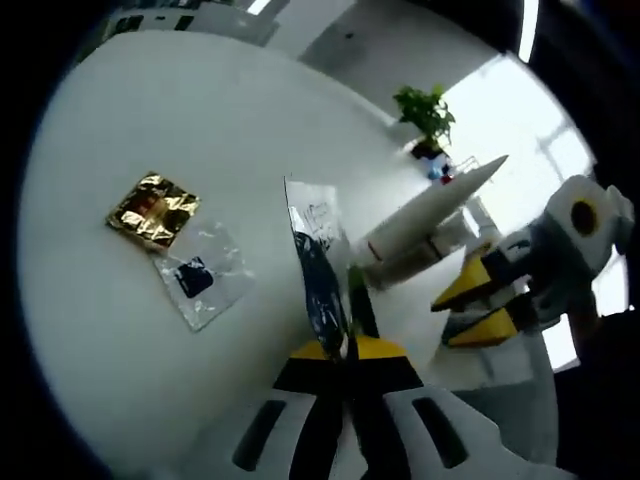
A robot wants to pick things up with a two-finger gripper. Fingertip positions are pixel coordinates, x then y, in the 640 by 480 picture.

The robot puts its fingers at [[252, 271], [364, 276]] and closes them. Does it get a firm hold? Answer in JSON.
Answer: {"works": true}

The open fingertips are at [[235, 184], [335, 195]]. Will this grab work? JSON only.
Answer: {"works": false, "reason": "slips"}

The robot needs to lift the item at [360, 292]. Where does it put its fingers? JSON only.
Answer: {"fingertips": [[253, 275], [363, 267]]}

